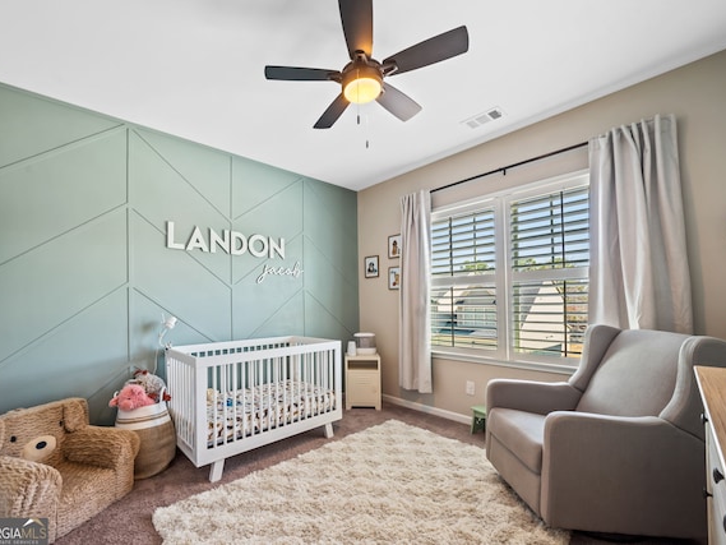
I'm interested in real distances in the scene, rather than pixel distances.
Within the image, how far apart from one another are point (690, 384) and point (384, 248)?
9.15ft

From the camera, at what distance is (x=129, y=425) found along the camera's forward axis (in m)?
2.20

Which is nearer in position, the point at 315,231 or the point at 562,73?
the point at 562,73

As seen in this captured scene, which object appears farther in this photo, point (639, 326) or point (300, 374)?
point (300, 374)

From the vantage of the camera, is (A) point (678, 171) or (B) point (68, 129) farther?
(B) point (68, 129)

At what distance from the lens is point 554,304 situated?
2.50m

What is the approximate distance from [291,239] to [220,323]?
1086 millimetres

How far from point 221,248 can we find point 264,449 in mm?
1703

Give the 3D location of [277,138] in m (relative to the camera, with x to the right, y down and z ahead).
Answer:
(-0.71, -1.11, 2.86)

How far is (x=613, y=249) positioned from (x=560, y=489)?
148cm

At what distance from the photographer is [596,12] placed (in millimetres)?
1592

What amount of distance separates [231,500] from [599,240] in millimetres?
2707

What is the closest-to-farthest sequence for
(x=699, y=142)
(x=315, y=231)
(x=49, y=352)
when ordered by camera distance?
1. (x=699, y=142)
2. (x=49, y=352)
3. (x=315, y=231)

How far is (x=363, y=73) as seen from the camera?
1.58 metres

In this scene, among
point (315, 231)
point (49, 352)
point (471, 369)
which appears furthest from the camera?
point (315, 231)

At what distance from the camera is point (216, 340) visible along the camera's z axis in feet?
9.84

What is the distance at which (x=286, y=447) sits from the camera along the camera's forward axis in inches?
101

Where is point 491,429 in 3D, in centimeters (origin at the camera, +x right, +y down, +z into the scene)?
(76, 93, 197)

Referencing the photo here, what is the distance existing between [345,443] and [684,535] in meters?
1.91

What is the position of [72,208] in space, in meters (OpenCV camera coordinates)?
(-1.97, -0.43, 2.38)

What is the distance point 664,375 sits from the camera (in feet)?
5.17

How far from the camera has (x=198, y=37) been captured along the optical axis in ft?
5.88

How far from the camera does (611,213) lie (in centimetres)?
214
